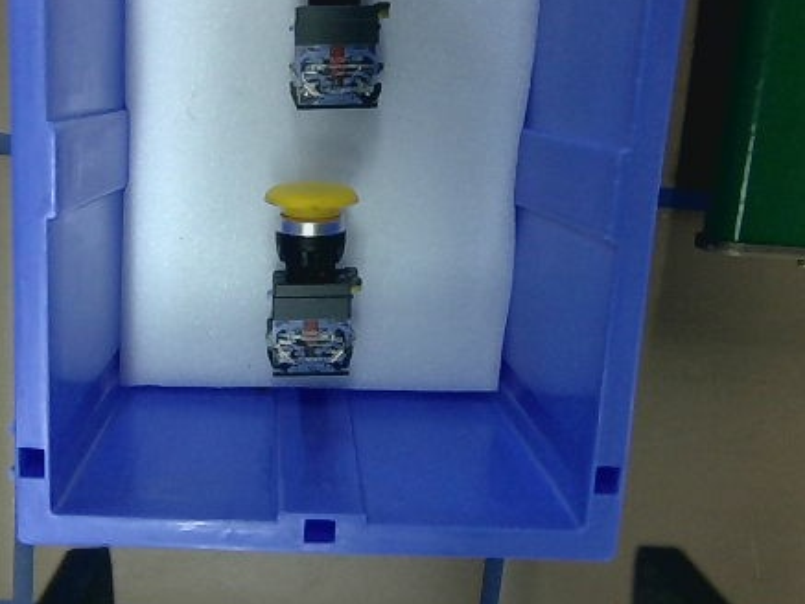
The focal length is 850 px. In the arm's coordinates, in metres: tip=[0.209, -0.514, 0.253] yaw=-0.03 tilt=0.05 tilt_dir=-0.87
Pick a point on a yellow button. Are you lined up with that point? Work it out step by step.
Yellow button: at (314, 282)
Going straight down, the gripper lands at: (333, 328)
Gap right in the picture: about -0.008 m
Gap up in the picture: about 0.019 m
Picture right, in the arm's axes = (cos(yaw), sin(yaw)) = (cos(-0.03), sin(-0.03)) = (1.000, -0.030)
Picture up, in the arm's axes = (-sin(yaw), cos(yaw)) = (0.030, 1.000)
Move = gap right * picture right + gap up * picture up = -0.008 * (1.000, -0.030) + 0.019 * (0.030, 1.000) = (-0.007, 0.019) m
Goal = tip + move = (0.209, -0.514) + (-0.007, 0.019) = (0.202, -0.495) m
Length of the move = sqrt((-0.007)^2 + 0.019^2) = 0.02025 m
Lined up (within 0.02 m)? 0.02025 >= 0.02, so no
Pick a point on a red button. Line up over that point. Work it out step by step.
Red button: at (332, 6)
Going straight down, the gripper lands at: (333, 328)
Gap right in the picture: about 0.002 m
Gap up in the picture: about 0.127 m
Picture right, in the arm's axes = (cos(yaw), sin(yaw)) = (cos(-0.03), sin(-0.03)) = (1.000, -0.030)
Picture up, in the arm's axes = (-sin(yaw), cos(yaw)) = (0.030, 1.000)
Move = gap right * picture right + gap up * picture up = 0.002 * (1.000, -0.030) + 0.127 * (0.030, 1.000) = (0.006, 0.127) m
Goal = tip + move = (0.209, -0.514) + (0.006, 0.127) = (0.215, -0.387) m
Length of the move = sqrt(0.006^2 + 0.127^2) = 0.127 m
Lined up already (within 0.02 m)? 0.127 >= 0.02, so no
